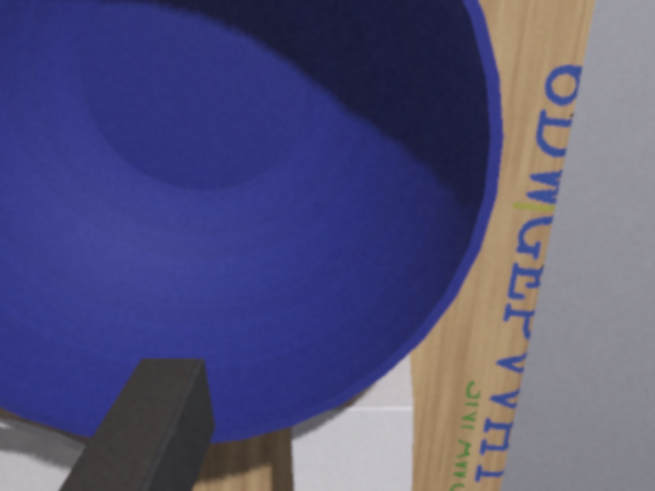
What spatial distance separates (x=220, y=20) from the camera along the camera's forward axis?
0.242m

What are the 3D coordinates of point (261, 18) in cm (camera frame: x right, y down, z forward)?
(-1.8, -6.4, 24.1)

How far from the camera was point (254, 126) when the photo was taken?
0.834 ft

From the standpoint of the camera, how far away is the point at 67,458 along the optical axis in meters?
0.306

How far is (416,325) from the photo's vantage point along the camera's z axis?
0.692 ft

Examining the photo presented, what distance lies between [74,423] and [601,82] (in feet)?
3.454

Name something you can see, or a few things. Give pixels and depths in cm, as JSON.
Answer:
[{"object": "bowl", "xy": [163, 114], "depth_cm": 25.4}, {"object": "block", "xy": [358, 448], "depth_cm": 25.9}]

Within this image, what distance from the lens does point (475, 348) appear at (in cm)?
28.6

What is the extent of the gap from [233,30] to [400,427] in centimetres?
12.6

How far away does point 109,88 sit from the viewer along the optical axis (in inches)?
9.92

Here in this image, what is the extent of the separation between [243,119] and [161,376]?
5.79 inches

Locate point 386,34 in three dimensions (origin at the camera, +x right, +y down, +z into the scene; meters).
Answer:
(0.016, -0.057, 0.227)

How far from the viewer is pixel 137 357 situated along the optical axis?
0.810 ft

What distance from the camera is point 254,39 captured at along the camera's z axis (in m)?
0.244
